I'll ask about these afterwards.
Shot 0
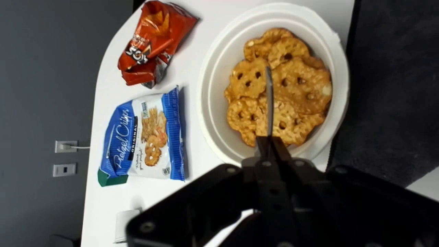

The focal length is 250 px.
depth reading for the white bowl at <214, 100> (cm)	28
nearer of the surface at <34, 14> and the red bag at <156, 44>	red bag at <156, 44>
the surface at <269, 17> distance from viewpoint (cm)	23
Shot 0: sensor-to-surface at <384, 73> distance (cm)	21
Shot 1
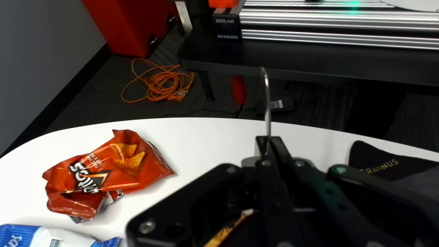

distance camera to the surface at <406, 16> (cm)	27
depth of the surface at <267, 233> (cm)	7
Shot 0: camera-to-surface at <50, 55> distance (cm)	142
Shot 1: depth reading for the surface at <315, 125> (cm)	121
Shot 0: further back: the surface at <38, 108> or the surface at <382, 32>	surface at <38, 108>
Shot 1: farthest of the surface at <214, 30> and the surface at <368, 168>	surface at <214, 30>
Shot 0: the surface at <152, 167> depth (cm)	38
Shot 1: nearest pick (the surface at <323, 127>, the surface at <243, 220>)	surface at <243, 220>
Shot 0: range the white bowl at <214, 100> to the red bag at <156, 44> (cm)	15
